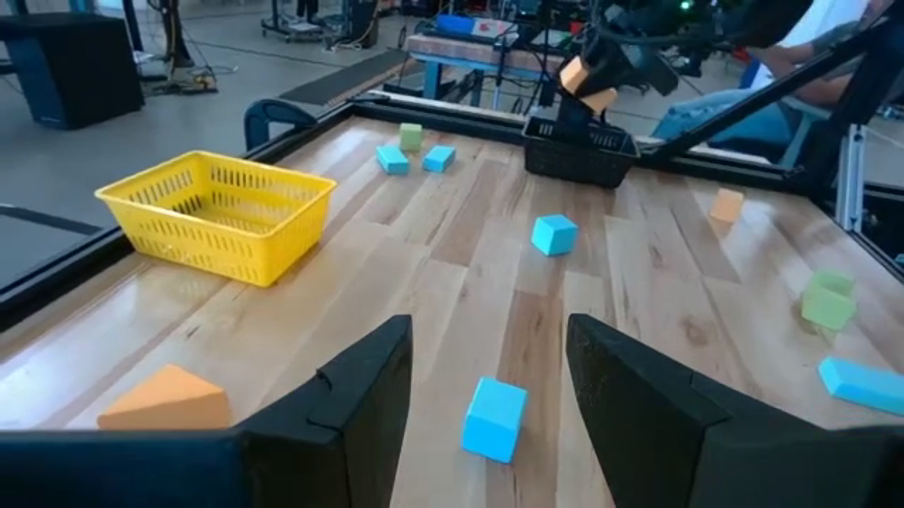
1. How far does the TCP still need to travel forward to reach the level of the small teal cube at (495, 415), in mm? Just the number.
111
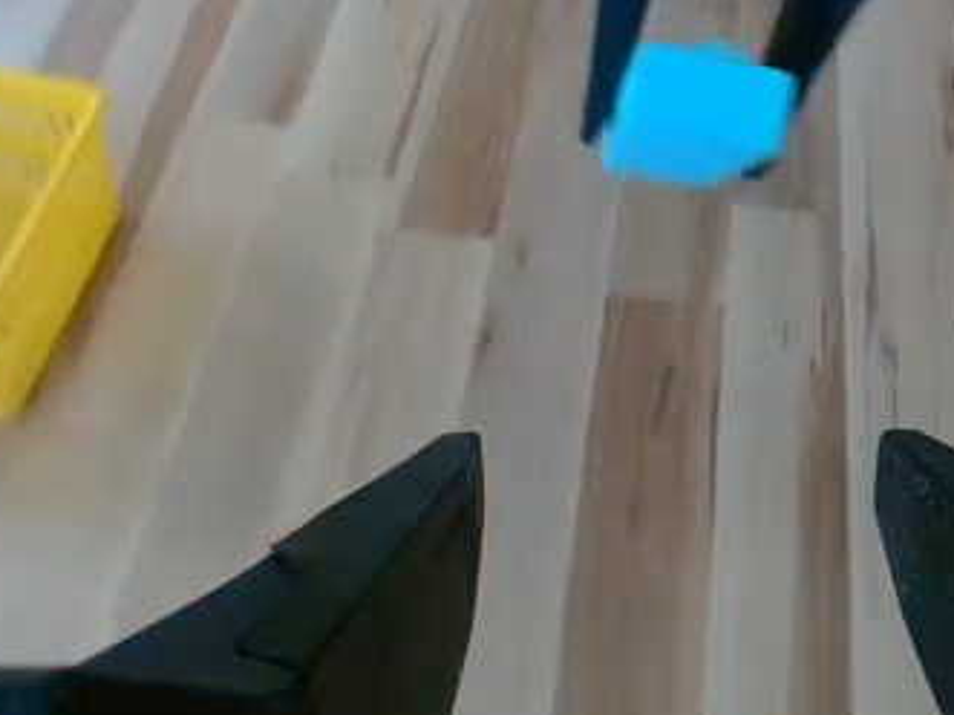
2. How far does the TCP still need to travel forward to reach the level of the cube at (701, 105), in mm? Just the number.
79
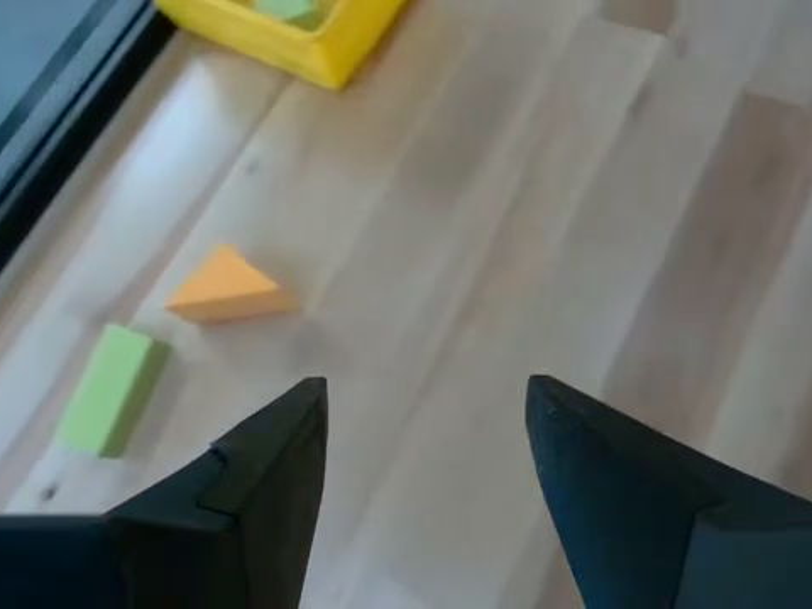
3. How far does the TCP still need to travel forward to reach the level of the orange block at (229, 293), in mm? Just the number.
145
